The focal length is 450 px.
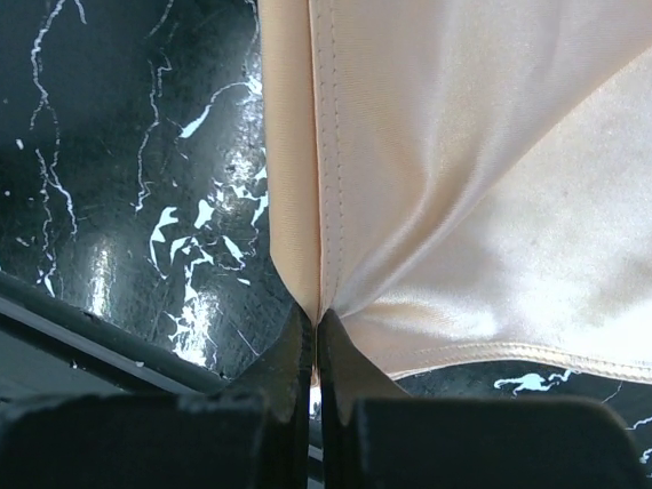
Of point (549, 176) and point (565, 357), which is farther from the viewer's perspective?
point (565, 357)

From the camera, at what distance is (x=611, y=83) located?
12.7cm

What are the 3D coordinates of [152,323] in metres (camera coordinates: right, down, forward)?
(-0.091, 0.042, 0.233)

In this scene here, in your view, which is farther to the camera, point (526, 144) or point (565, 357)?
point (565, 357)

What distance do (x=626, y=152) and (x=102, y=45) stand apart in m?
0.189

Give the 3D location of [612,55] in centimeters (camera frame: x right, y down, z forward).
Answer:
(7.8, -5.2, 12.4)

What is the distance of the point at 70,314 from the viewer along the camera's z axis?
245 mm

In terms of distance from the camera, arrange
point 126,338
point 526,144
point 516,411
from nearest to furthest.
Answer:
1. point 516,411
2. point 526,144
3. point 126,338

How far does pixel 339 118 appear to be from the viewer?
0.133 metres

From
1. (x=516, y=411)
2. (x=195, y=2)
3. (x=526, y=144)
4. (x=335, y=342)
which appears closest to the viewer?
(x=516, y=411)

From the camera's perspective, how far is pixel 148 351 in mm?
244

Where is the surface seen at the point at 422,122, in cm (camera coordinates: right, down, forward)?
(2.8, -3.6, 13.3)

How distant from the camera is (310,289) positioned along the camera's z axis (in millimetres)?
132

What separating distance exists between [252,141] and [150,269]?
0.286 ft

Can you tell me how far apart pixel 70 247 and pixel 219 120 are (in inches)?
4.35

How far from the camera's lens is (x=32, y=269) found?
237 millimetres

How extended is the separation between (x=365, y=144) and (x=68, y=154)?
14.4cm

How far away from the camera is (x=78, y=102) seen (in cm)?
18.9

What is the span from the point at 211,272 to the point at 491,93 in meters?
0.141

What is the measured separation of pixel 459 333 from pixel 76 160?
7.11 inches

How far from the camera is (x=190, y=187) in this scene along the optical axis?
7.62 inches

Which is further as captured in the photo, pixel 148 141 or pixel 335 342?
pixel 148 141

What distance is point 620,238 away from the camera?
0.146m
